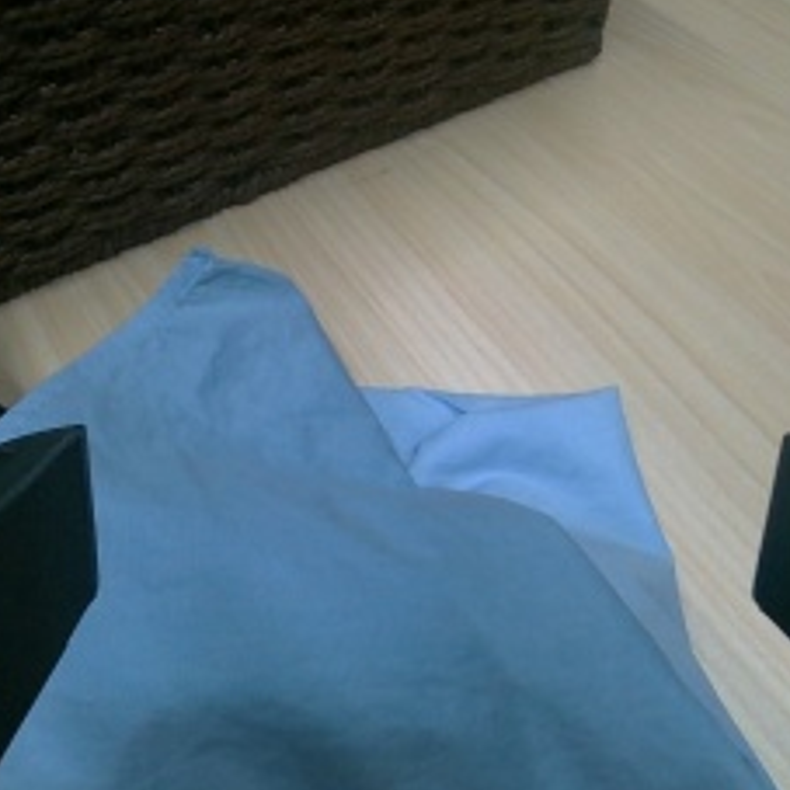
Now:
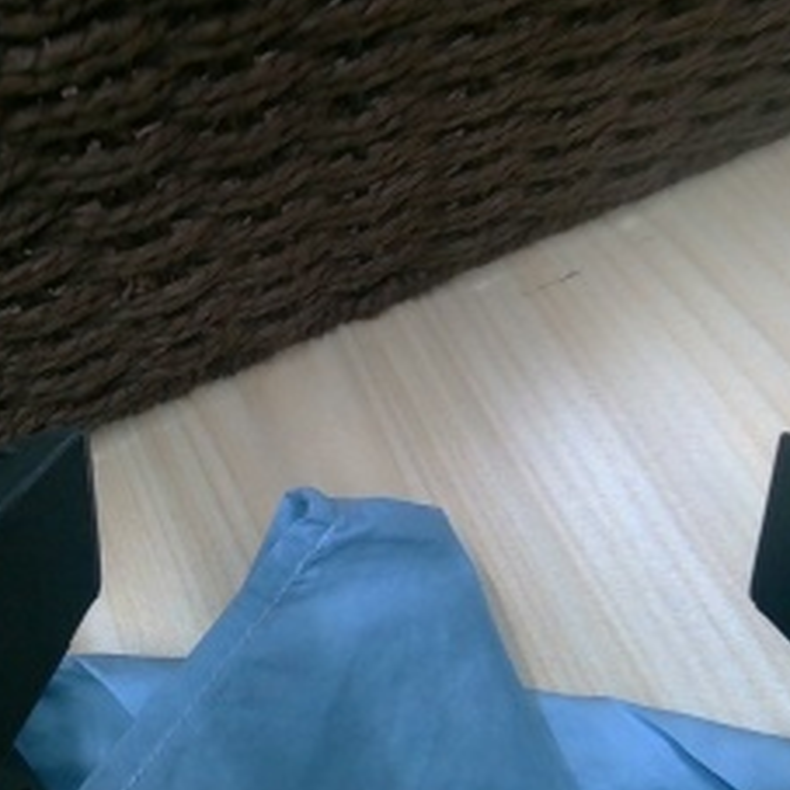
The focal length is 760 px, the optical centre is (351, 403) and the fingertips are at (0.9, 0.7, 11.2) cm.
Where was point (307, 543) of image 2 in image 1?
[196, 267]
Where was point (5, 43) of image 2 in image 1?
out of view
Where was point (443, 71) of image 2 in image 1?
[267, 8]
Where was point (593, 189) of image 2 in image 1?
[391, 110]
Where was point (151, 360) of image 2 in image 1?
[90, 215]
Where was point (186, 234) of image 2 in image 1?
[111, 112]
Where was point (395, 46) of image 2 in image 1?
out of view
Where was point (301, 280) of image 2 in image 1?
[191, 161]
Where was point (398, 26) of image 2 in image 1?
out of view
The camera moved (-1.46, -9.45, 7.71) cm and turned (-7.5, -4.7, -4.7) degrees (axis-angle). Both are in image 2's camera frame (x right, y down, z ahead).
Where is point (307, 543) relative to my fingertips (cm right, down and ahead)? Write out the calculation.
In image 1: (196, 267)
Lens distortion: small
Corrected for the turn = (196, 267) rotated by (7.5, 4.7, 4.7) degrees = (272, 154)
Shift in y = 154 − 543 = -389 px
Pixels from centre = 154 − 403 = -249 px
Depth = (focal length × move down − pixels from centre × move ahead) / shift = (760 × (-9.45) − (-249) × 7.71) / (-389) = (-7182 − (-1919.79)) / (-389) = -5262.21 / (-389) = 13.5 cm
Right of the camera = (x − centre x) × depth / focal length = (307 − 351) × 13.5 / 760 = -0.8 cm
Down from the camera = (y − centre y) × depth / focal length = (543 − 403) × 13.5 / 760 = 2.5 cm
From the fingertips = (right, down, depth) − fingertips = (-0.8, 2.5, 13.5) − (0.9, 0.7, 11.2) = (-1.7, 1.8, 2.3) cm
Between the fingers? no
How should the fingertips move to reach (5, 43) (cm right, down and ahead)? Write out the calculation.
In image 1: out of view, so can't triangulate
Estimated depth ≈ 10.9 cm
Right of the camera = (x − centre x) × depth / focal length = (5 − 351) × 10.9 / 760 = -5.0 cm
Down from the camera = (y − centre y) × depth / focal length = (43 − 403) × 10.9 / 760 = -5.2 cm
From the fingertips = (right, down, depth) − fingertips = (-5.0, -5.2, 10.9) − (0.9, 0.7, 11.2) = (-5.9, -5.9, -0.3) cm
Between the fingers? no
